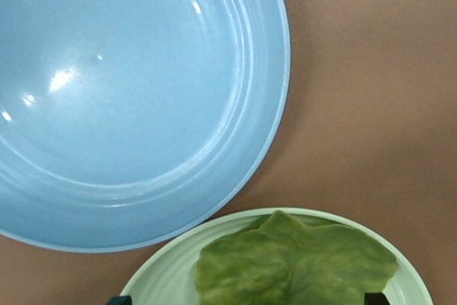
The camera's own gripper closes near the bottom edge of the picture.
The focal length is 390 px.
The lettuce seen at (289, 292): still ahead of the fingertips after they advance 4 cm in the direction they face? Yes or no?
yes
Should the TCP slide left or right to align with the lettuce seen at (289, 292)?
It's right for the lettuce seen at (289, 292).
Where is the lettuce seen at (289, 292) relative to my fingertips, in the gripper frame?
Go 1.9 cm right, 3.0 cm down and 6.7 cm forward.
